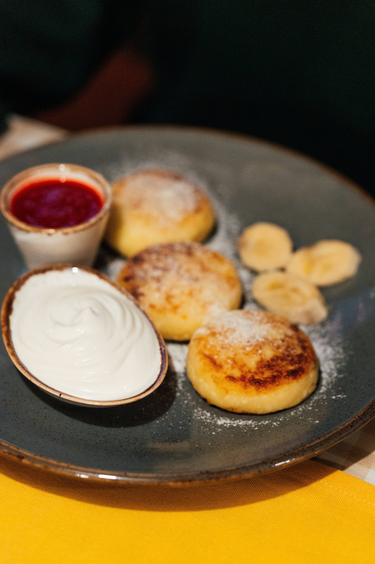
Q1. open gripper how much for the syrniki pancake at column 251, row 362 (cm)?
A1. About 6.6 cm, judging by the image.

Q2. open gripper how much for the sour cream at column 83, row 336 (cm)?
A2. About 8.0 cm, judging by the image.

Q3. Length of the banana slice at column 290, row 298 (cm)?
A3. Estimated 4.6 cm.

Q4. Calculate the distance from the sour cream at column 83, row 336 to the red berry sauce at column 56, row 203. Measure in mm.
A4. The distance is about 104 mm.

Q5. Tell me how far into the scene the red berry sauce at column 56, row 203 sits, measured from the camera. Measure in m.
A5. I'd estimate 0.432 m.

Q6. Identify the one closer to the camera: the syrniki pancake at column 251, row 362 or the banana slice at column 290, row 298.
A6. The syrniki pancake is closest.

